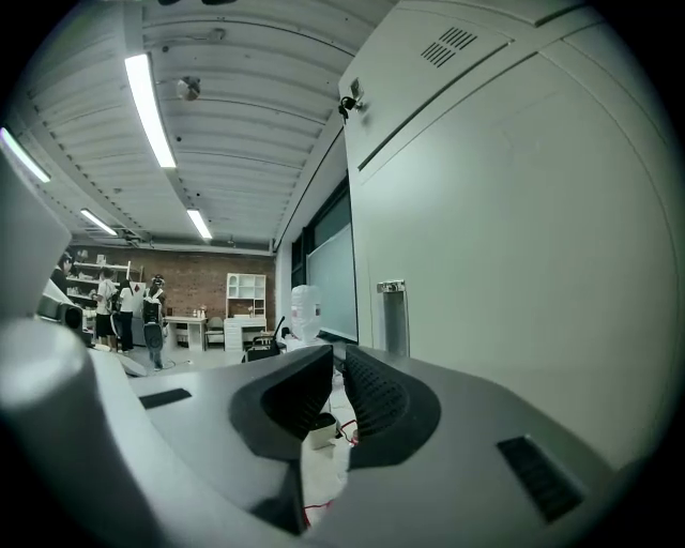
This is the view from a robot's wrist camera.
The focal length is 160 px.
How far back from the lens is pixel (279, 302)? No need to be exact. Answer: 362 cm
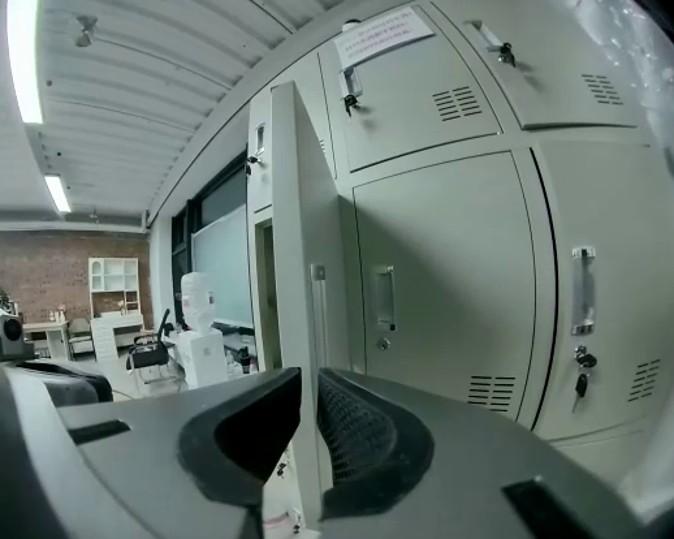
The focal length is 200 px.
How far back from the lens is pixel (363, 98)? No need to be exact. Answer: 32 cm
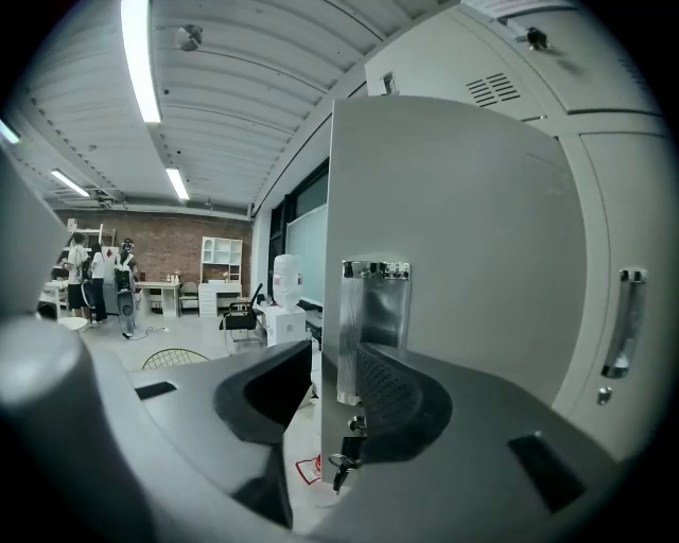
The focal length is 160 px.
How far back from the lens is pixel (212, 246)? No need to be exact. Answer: 346 cm
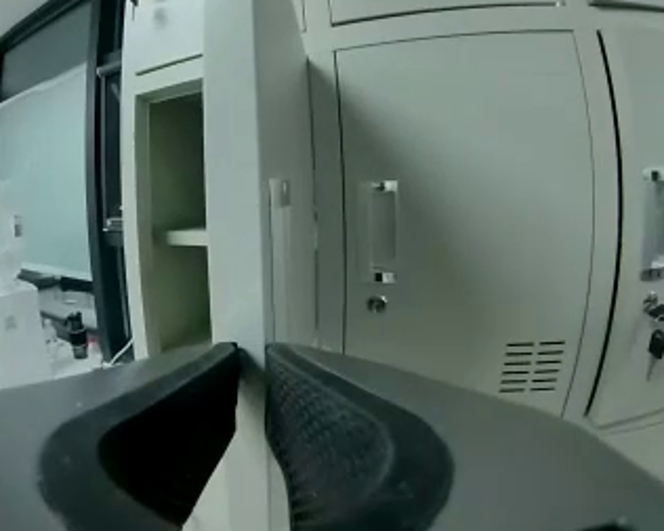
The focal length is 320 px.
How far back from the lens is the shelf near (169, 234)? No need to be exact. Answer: 45 cm
